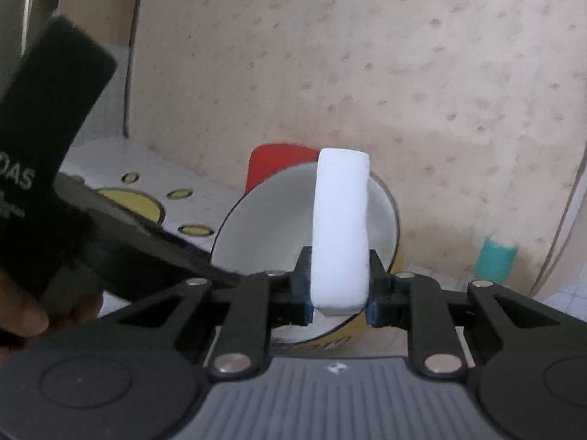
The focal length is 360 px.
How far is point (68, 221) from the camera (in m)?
0.094
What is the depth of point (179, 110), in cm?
43.7
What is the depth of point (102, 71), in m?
0.097
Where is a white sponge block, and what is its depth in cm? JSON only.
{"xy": [339, 230], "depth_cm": 10.5}
